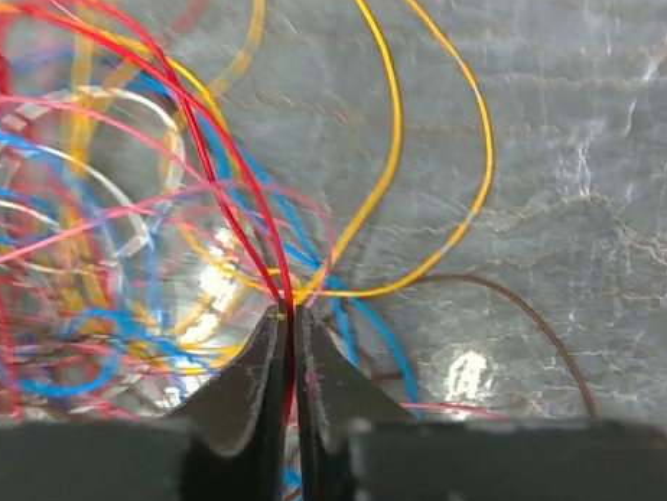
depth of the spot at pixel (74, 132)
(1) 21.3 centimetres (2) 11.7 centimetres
1
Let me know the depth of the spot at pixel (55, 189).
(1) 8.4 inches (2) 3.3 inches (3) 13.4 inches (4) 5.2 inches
1
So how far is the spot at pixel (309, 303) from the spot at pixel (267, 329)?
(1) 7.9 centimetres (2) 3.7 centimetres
1
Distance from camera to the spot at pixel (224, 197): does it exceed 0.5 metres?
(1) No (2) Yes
1
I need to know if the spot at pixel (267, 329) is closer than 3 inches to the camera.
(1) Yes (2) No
2
